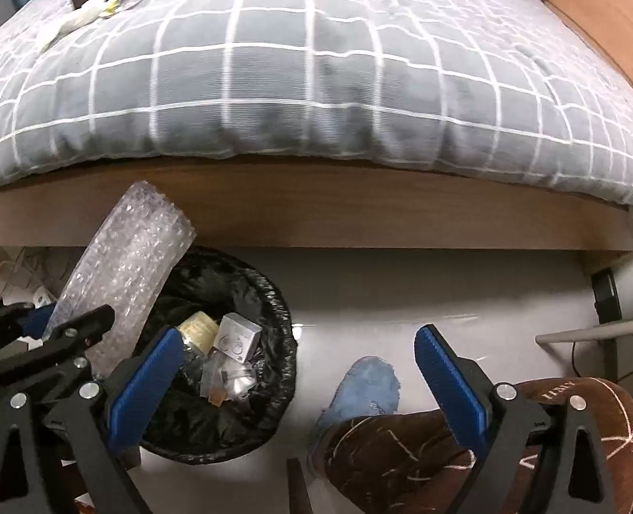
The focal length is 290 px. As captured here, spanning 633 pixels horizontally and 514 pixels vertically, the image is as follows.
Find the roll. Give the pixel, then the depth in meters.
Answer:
(127, 282), 0.164 meters

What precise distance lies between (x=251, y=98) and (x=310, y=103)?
1.35 inches

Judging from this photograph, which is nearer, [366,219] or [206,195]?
[206,195]

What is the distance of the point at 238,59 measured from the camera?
137 mm

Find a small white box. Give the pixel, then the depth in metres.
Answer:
(239, 339), 0.499 metres

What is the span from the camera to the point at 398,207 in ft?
0.940

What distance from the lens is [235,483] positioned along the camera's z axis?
0.457 metres

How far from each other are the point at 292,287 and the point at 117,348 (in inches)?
18.33

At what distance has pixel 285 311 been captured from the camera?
0.338m

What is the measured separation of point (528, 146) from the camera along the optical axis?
17.5 centimetres

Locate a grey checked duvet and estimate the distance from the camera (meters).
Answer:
[294,80], 0.149 meters

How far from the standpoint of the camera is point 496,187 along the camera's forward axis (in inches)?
9.83

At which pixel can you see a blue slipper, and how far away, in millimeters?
(361, 391), 507 millimeters

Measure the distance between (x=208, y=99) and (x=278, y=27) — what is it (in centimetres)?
6.4

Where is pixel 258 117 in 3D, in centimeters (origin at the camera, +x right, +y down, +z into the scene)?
(-3.3, -8.1, 15.6)

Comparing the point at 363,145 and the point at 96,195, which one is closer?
the point at 363,145

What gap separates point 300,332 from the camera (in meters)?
0.580

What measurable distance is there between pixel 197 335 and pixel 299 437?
0.285 m

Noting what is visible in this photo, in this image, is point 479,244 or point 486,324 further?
point 486,324

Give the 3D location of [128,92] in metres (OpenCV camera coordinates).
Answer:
(-0.116, -0.102, 0.135)

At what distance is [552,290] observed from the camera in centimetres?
68.0
